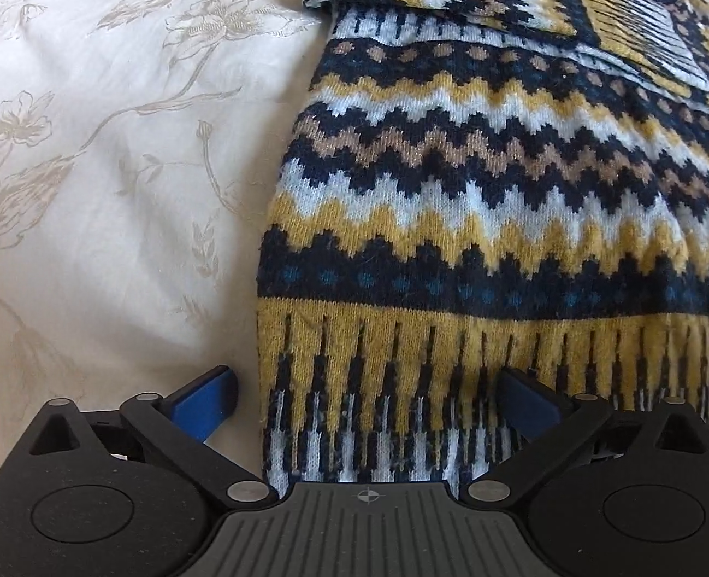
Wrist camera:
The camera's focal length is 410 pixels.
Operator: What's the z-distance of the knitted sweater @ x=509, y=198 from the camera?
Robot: 5.4 in.
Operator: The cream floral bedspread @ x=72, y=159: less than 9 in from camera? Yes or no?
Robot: Yes.
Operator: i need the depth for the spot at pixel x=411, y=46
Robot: 6.8 in.
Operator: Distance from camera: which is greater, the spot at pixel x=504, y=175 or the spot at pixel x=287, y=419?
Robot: The spot at pixel x=504, y=175.
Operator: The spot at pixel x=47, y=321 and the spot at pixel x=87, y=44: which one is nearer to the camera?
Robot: The spot at pixel x=47, y=321.
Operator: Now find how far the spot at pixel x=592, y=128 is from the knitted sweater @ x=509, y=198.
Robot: 2.4 in.
